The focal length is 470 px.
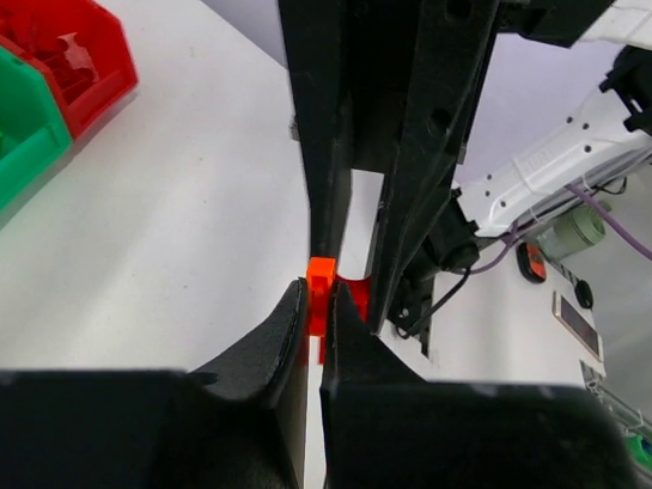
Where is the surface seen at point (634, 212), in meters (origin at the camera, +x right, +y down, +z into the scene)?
(0.672, -0.070, 0.990)

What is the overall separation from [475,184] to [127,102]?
1.310 feet

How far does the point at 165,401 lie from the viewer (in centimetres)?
3.3

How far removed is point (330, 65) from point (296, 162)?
0.50 m

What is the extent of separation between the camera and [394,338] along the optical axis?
593mm

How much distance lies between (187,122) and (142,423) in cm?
56.3

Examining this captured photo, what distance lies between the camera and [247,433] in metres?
0.05

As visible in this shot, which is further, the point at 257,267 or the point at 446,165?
the point at 257,267

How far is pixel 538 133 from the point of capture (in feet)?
2.55

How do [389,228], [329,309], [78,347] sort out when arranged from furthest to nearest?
[78,347] > [389,228] > [329,309]

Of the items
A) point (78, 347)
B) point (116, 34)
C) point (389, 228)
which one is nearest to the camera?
point (389, 228)

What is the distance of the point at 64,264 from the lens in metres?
0.39

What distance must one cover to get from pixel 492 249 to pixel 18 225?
737 millimetres

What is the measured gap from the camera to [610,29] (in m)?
0.27

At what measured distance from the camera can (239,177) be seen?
1.841 feet

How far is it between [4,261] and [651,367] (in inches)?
64.38

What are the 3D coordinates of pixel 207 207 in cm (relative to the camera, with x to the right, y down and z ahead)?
(-12.8, -4.0, 50.9)

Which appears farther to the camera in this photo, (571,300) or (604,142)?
(571,300)

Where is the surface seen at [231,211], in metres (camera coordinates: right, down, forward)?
(-0.106, -0.038, 0.528)

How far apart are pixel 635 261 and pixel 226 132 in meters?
1.04

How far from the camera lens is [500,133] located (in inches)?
31.52

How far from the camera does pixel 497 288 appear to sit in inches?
32.33

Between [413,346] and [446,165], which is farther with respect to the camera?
[413,346]
